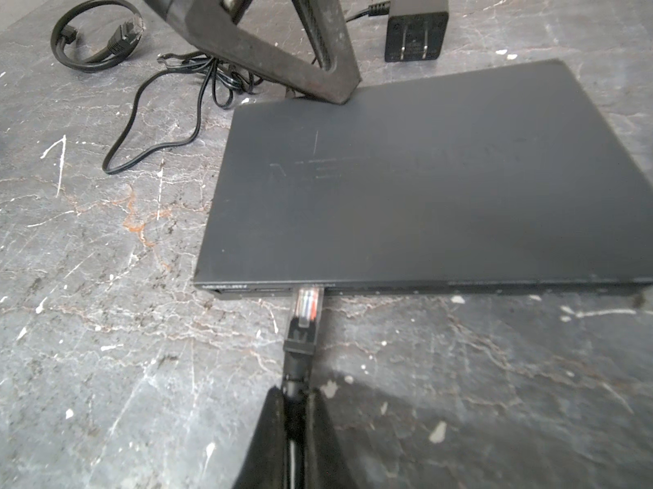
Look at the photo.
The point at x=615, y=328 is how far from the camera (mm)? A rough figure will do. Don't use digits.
one hundred seven millimetres
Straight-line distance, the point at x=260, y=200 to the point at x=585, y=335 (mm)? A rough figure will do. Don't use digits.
one hundred twenty-eight millimetres
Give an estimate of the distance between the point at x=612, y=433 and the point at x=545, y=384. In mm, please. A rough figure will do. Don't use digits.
eighteen millimetres
